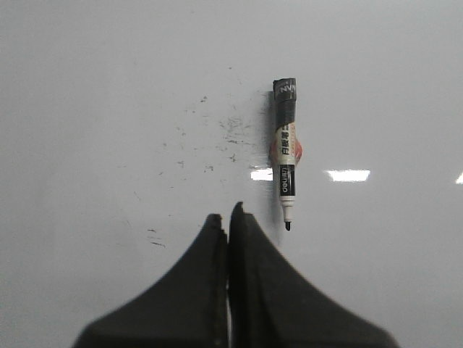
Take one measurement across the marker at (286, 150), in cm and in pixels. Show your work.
True span ≈ 13.7 cm
Opposite edges: (286, 78), (286, 228)
Span in the image = 228 − 78 = 150 px
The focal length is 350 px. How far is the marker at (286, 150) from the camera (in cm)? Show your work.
Depth = focal length × true span ÷ span in the image = 350 × 13.7 ÷ 150 = 32.0 cm
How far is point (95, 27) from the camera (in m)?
0.358
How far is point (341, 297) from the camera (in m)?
0.337
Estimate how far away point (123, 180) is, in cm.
34.3
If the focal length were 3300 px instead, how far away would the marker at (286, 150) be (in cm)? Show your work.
Depth = focal length × true span ÷ span in the image = 3300 × 13.7 ÷ 150 = 301.4 cm
